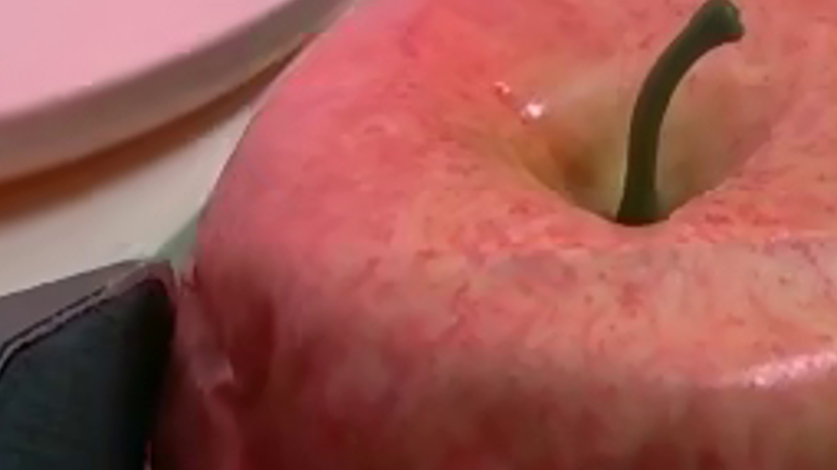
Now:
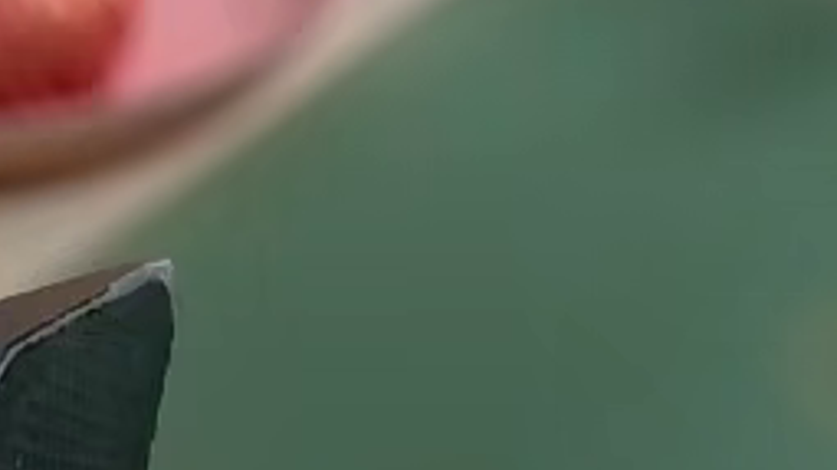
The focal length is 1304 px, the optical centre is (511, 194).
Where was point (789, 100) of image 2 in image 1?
out of view
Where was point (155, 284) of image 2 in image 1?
on the gripper
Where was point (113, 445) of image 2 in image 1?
on the gripper
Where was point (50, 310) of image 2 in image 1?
on the gripper
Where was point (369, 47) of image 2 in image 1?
out of view
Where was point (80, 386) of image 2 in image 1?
on the gripper
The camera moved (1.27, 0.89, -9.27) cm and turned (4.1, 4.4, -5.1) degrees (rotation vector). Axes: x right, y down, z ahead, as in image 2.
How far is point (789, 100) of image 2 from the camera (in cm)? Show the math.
In image 1: out of view, so can't triangulate
Depth ≈ 33.0 cm
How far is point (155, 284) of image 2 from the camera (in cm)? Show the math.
In image 1: it moves with the camera, so can't triangulate
Depth ≈ 9.4 cm
